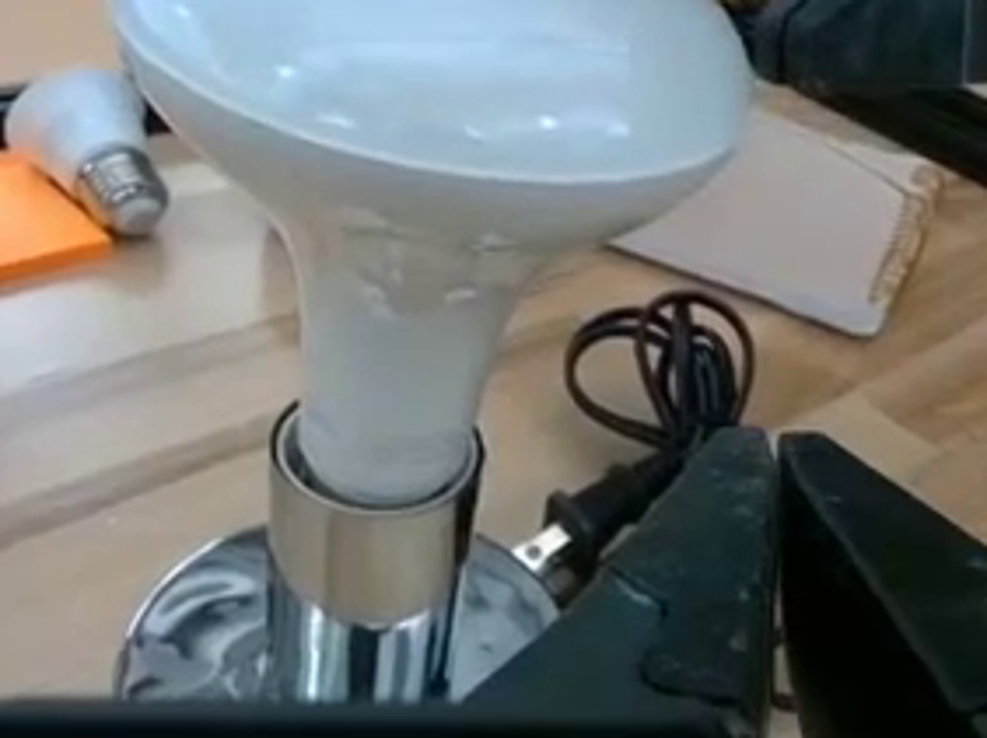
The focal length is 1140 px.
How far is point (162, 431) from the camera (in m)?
0.318
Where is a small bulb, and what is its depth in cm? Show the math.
Position in the image: (75, 113)
Endpoints: (33, 84), (167, 197)
Size in the image = sqrt((167 - 33)**2 + (197 - 84)**2) = 175 px
Actual size ~ 6.1 cm
Distance from the camera = focal length * actual size / size in the image = 1140 * 6.1 / 175 = 39.7 cm
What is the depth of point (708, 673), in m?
0.061
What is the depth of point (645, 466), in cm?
32.6
